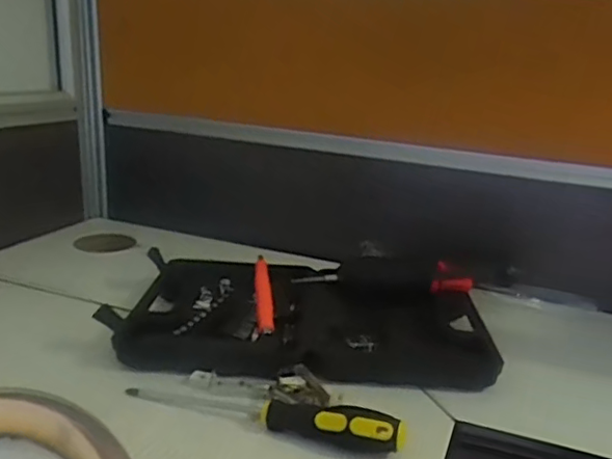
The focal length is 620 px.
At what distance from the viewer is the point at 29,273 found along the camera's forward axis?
0.725 metres

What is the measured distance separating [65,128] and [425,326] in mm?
601

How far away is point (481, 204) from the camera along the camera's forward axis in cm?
70.4

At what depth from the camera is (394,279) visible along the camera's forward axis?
67.6 cm

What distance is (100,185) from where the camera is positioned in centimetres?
95.7

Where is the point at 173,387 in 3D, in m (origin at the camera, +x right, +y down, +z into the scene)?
(-0.109, 0.130, 0.506)

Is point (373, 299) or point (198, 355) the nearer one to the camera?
point (198, 355)

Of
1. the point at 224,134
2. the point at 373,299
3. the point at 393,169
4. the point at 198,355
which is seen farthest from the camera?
the point at 224,134

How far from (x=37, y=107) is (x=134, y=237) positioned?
0.715 ft

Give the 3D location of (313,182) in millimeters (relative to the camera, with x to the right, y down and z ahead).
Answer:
(10, -62, 808)

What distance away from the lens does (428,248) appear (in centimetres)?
75.0

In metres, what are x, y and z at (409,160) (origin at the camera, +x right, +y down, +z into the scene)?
(0.124, -0.082, 0.732)

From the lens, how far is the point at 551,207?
681 mm

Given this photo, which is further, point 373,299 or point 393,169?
point 393,169

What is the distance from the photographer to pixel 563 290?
699 mm

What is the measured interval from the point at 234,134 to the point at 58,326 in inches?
13.21

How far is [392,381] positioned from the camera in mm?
535

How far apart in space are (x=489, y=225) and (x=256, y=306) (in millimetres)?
288

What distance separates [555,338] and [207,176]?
1.650 feet

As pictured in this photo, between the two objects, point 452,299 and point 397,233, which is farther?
point 397,233

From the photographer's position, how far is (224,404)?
0.485 m

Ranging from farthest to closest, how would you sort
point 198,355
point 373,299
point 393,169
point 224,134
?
point 224,134 → point 393,169 → point 373,299 → point 198,355

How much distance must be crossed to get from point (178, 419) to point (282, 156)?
0.420 metres
